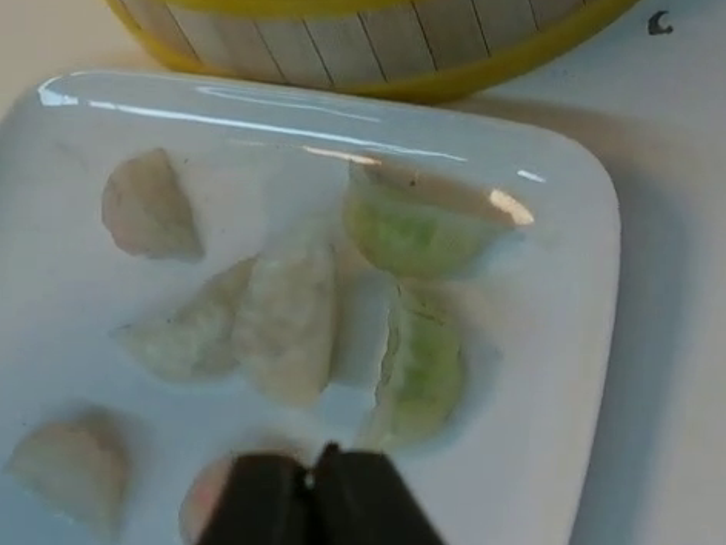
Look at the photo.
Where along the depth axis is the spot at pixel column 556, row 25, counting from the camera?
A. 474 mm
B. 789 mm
A. 474 mm
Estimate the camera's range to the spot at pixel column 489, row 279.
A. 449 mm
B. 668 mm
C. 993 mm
A. 449 mm
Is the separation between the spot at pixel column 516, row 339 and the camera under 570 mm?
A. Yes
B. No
A. Yes
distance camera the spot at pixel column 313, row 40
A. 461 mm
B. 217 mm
A. 461 mm
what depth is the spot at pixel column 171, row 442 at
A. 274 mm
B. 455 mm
B. 455 mm
